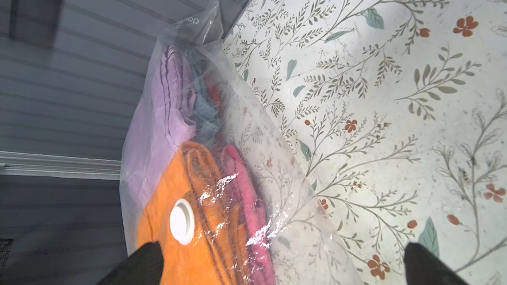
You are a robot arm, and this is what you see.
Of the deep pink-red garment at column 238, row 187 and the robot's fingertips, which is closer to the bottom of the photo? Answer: the robot's fingertips
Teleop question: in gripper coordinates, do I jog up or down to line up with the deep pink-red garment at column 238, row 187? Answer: down
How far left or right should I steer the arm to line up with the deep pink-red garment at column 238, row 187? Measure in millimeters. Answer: 71 millimeters to the left
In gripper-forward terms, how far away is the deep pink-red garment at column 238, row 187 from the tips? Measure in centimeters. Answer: 21.1 centimeters
